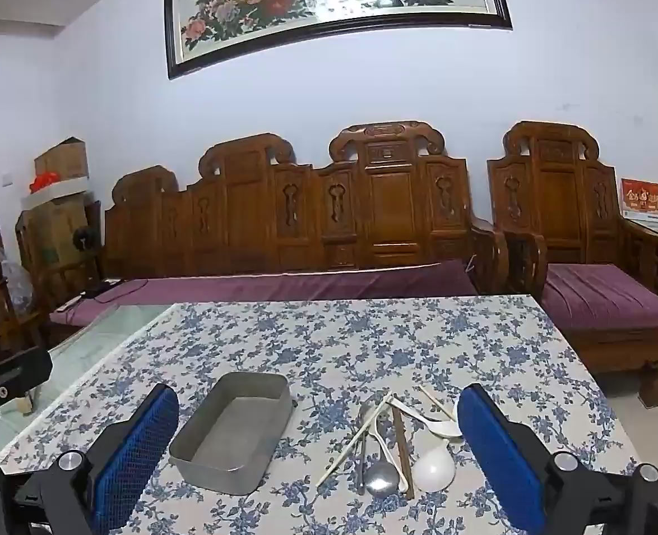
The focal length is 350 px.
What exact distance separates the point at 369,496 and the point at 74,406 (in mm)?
604

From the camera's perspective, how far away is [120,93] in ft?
5.536

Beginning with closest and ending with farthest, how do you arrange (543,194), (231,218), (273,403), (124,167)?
(273,403) → (543,194) → (231,218) → (124,167)

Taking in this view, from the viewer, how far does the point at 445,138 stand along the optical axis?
1.428 m

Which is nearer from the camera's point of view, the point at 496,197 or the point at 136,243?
the point at 496,197

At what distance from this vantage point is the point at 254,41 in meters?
1.455

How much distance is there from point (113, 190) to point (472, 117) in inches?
81.27

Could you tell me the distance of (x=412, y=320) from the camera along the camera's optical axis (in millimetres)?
772

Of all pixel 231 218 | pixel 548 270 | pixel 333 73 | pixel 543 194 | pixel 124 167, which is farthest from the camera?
pixel 124 167

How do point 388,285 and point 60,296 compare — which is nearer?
point 388,285

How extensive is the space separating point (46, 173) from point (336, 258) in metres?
1.966

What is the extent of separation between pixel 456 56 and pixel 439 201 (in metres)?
0.709

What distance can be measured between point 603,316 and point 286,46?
1732 mm

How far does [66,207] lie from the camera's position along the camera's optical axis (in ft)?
5.473

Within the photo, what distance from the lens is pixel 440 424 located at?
0.442m

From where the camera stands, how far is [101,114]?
69.18 inches

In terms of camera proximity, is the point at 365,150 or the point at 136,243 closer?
the point at 365,150

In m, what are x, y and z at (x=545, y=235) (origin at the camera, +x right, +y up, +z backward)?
(0.974, 0.161, -1.338)

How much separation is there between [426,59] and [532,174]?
70.3cm

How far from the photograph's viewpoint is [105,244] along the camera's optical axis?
1.892m

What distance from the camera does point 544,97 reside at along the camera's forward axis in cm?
125.0

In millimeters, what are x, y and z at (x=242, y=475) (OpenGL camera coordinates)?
(-102, -246, -349)

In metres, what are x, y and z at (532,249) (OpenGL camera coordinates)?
(0.600, 0.063, -0.892)
